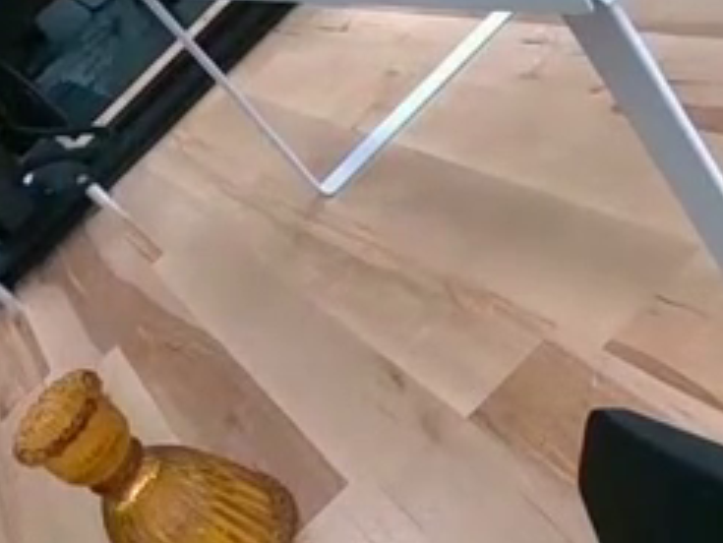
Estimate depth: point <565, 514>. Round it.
11in
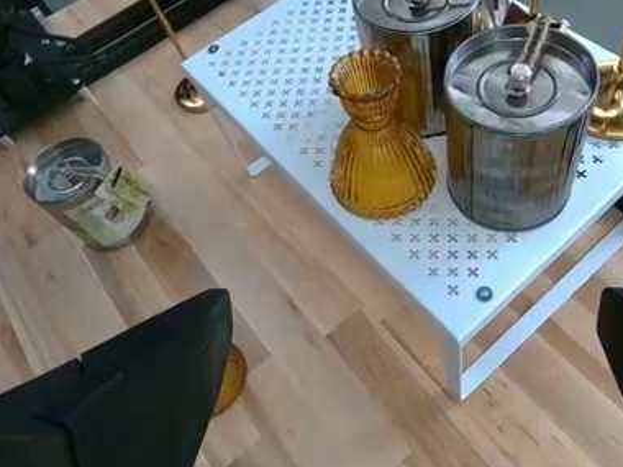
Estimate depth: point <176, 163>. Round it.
24in
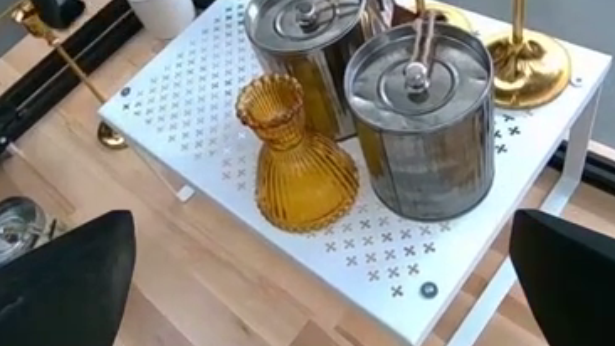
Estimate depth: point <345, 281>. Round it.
13in
